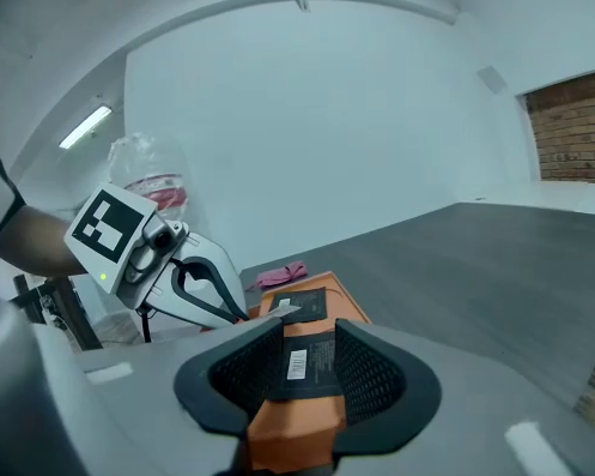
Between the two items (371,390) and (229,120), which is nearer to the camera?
(371,390)

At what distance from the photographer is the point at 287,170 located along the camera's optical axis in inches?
26.71

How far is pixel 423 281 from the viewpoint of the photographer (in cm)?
30.5

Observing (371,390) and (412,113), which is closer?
(371,390)

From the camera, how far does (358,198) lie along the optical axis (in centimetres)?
71.1

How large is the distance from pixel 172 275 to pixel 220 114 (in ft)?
2.367

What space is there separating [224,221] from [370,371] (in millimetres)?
722

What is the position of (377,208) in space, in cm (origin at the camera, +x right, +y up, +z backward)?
(34.1, 12.8, -72.3)

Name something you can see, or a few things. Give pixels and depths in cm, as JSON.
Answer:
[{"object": "black label", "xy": [303, 365], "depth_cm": 15.2}]

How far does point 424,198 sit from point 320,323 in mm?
817

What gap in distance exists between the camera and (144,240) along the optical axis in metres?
0.143

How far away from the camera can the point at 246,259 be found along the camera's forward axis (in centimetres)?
73.7

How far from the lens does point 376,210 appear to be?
0.724 metres

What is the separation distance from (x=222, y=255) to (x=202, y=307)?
0.187 ft

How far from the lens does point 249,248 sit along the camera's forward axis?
28.73 inches

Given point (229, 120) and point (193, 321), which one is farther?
point (229, 120)

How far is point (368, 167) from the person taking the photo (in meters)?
0.687

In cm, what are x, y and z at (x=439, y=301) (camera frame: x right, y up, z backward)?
(23.1, -10.6, -23.7)
